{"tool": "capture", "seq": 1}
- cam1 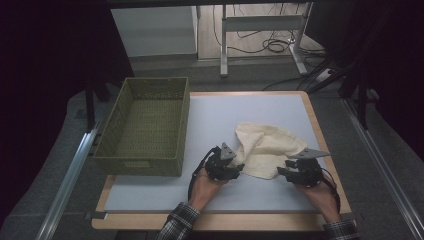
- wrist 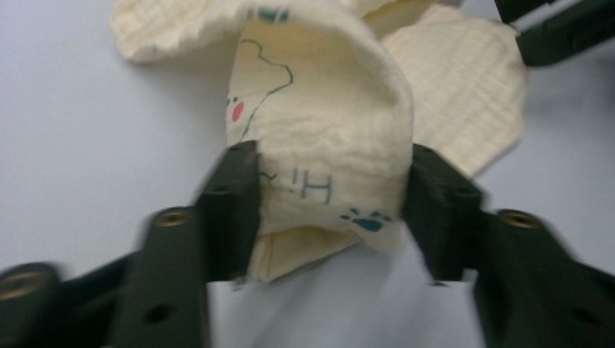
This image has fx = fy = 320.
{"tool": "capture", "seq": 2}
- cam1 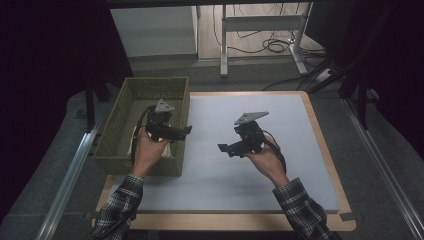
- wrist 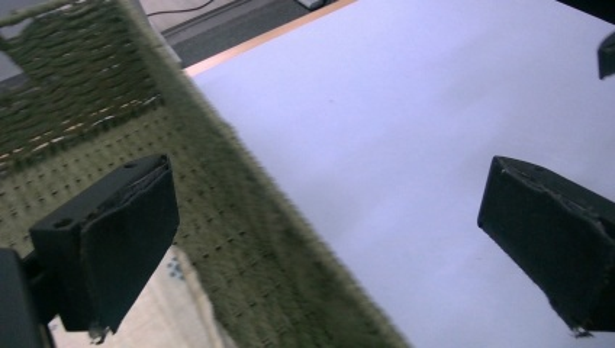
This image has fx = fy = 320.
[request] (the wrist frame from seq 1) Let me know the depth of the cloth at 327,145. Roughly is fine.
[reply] That's 94 millimetres.
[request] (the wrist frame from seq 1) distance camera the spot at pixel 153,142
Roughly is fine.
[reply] Somewhere near 163 millimetres.
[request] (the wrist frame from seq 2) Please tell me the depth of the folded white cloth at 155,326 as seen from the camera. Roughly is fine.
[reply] Estimated at 190 millimetres.
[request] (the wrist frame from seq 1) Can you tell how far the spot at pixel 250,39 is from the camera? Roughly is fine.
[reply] Its depth is about 125 millimetres.
